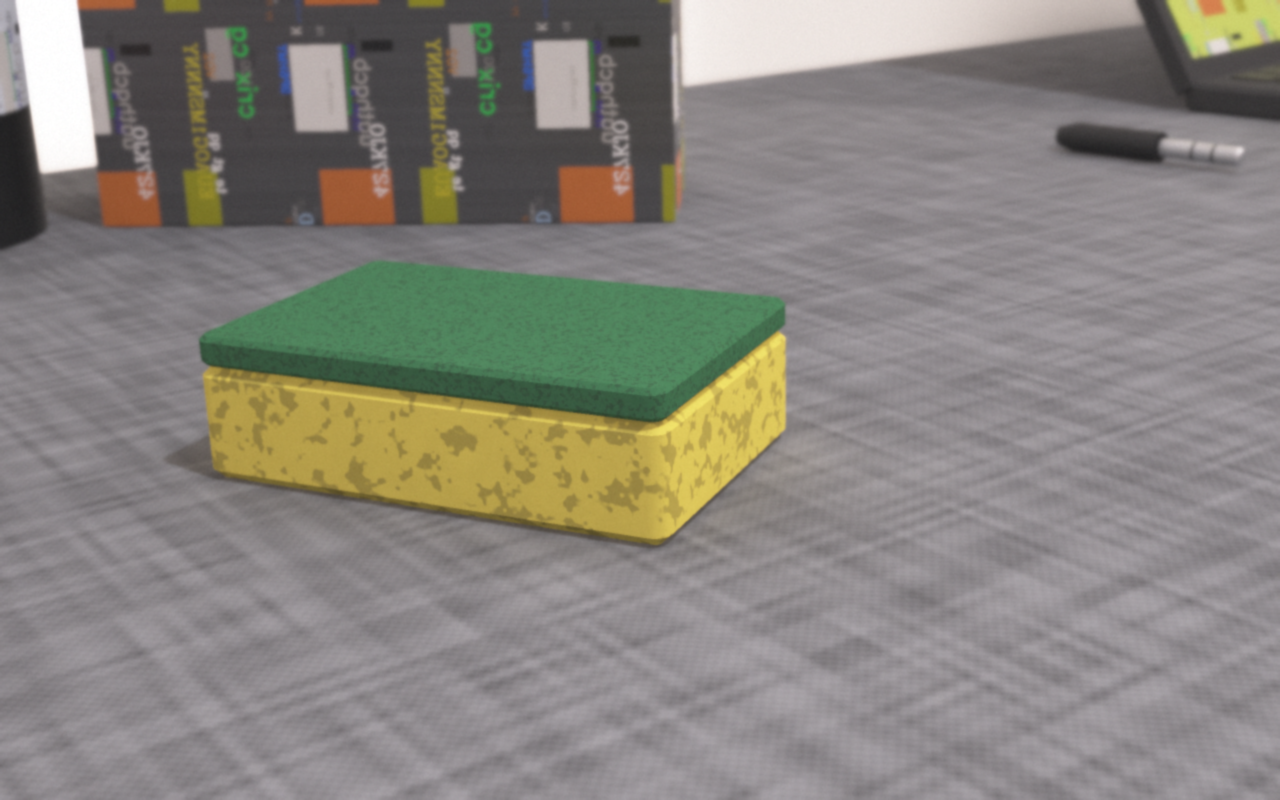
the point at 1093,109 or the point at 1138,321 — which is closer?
the point at 1138,321

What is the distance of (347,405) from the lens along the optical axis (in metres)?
0.308

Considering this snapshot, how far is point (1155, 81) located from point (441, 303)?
1.740 feet

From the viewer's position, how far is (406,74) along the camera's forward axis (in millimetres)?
516

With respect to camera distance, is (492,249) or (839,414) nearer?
(839,414)

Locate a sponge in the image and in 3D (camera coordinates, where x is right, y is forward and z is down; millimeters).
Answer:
(501,395), at (-24, 293, -1)

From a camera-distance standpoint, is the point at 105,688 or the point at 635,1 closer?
the point at 105,688

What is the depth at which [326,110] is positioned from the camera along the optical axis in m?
0.521

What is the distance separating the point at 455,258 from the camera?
48.9 cm

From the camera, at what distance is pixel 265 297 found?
1.489 ft

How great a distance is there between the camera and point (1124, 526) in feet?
0.965

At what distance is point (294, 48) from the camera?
516mm

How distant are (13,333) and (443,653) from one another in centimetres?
22.1

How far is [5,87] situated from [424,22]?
0.416 feet

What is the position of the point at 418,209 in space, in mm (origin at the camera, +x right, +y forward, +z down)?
(-69, 529, -59)

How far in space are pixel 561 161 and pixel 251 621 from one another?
278 millimetres

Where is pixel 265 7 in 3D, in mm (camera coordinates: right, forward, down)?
(-113, 513, -118)

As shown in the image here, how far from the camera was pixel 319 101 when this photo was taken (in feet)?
1.708
